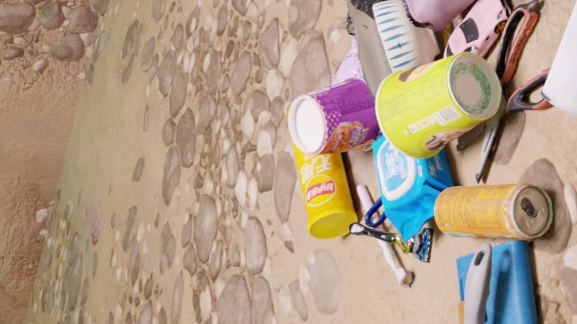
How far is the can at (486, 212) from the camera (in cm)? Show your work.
Edges: (433, 212), (553, 212)
Physical size across the view ≈ 13.1 cm
Apparent size = 553 - 433 = 120 px
Focal length ≈ 920 px
Depth = focal length · physical size / apparent size = 920 · 13.1 / 120 = 100.4 cm
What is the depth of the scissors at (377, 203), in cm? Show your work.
Edges: (377, 135), (377, 228)
Physical size across the view ≈ 12.3 cm
Apparent size = 228 - 135 = 93 px
Depth = focal length · physical size / apparent size = 920 · 12.3 / 93 = 121.7 cm
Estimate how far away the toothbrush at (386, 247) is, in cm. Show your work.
Edges: (356, 186), (409, 286)
Physical size across the view ≈ 15.2 cm
Apparent size = √((409 - 356)² + (286 - 186)²) = 113 px
Depth = focal length · physical size / apparent size = 920 · 15.2 / 113 = 123.8 cm
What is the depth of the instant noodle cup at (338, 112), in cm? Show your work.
Edges: (287, 117), (376, 118)
Physical size across the view ≈ 12.4 cm
Apparent size = √((376 - 287)² + (118 - 117)²) = 89 px
Depth = focal length · physical size / apparent size = 920 · 12.4 / 89 = 128.2 cm
